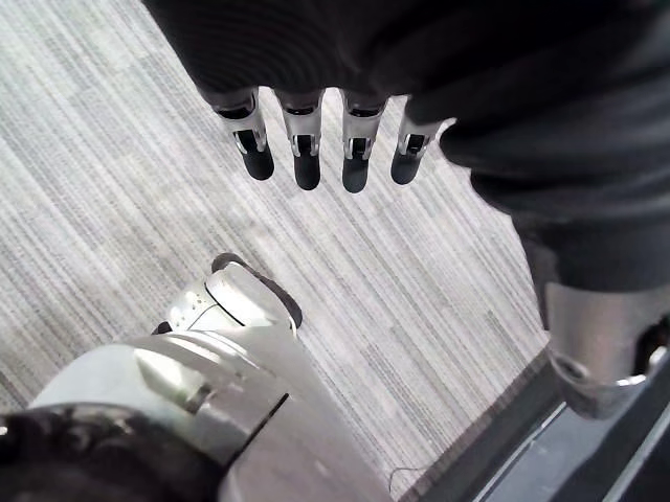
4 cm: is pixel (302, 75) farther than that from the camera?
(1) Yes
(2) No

(1)

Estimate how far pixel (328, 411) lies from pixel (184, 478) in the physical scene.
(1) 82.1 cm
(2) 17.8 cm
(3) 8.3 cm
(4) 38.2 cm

(3)

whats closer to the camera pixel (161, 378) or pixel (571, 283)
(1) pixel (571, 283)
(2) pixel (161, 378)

(1)

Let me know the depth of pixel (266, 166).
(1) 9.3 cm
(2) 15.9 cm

(2)

